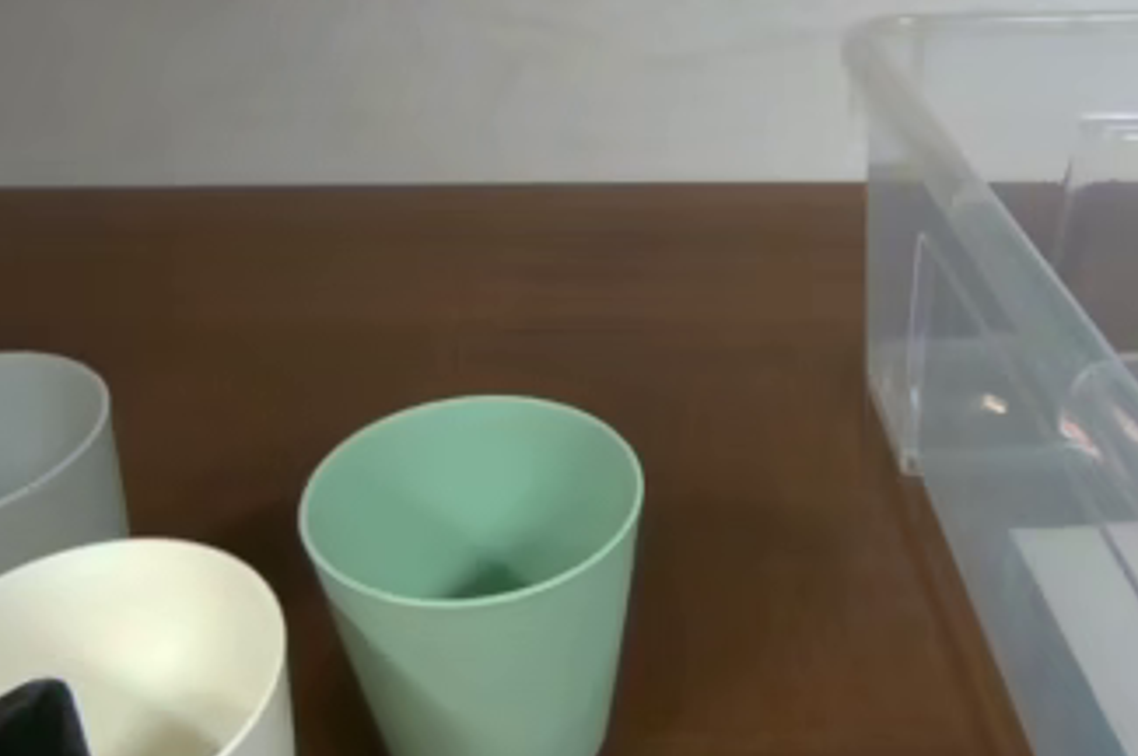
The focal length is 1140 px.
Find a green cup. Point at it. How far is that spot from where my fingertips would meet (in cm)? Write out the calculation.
Where the fingertips would meet: at (636, 738), depth ~ 9.5 cm
Green cup: at (470, 505), depth ~ 30.4 cm
Forward = object depth - fingertip depth = 30.4 - 9.5 = 20.9 cm
Right of the fingertips ~ -4.6 cm
Down from the fingertips ~ 1.2 cm
Distance = sqrt(forward**2 + right**2 + down**2) = sqrt(20.9**2 + (-4.6)**2 + 1.2**2) = 21.4 cm
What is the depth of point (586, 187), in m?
0.626
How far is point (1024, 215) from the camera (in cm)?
44.1
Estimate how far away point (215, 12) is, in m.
0.585
